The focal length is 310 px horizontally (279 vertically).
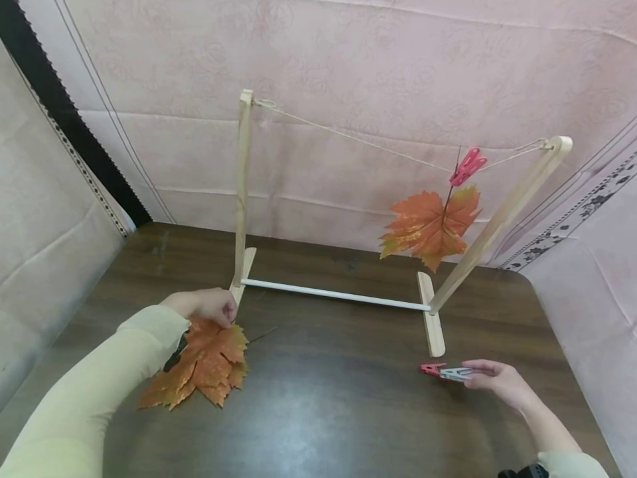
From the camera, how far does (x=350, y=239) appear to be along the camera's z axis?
2.538 ft

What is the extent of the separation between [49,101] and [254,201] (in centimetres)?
38.4

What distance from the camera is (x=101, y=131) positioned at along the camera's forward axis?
1.781ft

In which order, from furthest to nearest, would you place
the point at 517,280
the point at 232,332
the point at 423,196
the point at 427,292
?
the point at 517,280, the point at 427,292, the point at 232,332, the point at 423,196

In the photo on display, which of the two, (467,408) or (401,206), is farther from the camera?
(467,408)

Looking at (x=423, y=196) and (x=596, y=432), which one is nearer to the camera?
(x=423, y=196)

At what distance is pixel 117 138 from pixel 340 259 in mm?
542

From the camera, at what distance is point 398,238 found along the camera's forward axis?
0.496 m

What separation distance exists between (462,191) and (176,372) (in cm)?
55.2

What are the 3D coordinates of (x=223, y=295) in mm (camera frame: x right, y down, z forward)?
(-161, 106, 530)

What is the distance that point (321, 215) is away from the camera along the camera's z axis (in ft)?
2.346

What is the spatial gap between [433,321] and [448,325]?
0.153ft

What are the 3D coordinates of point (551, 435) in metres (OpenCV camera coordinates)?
(0.309, 0.289, 0.425)

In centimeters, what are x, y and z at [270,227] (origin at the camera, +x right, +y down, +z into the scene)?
(-12.0, -3.2, 78.0)

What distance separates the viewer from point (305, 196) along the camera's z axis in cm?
67.1

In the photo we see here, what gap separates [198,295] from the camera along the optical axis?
48.1cm

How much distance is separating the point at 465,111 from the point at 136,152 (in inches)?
22.41

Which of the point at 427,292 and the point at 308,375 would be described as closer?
the point at 308,375

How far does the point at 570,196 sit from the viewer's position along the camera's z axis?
59.2cm

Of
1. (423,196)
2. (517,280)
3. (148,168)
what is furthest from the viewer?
(517,280)

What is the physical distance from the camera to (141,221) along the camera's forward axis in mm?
780

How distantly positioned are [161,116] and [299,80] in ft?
0.789

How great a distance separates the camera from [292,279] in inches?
28.42
